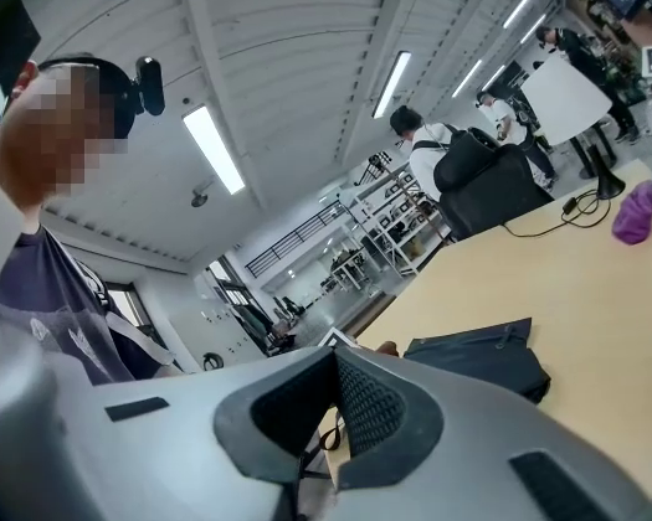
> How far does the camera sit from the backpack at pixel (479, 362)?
About 26 cm.
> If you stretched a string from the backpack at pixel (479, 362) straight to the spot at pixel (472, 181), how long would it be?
About 83 cm.
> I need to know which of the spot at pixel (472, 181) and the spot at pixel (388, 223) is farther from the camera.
The spot at pixel (388, 223).
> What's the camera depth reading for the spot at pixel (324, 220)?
About 415 cm.
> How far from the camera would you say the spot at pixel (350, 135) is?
About 303 cm.
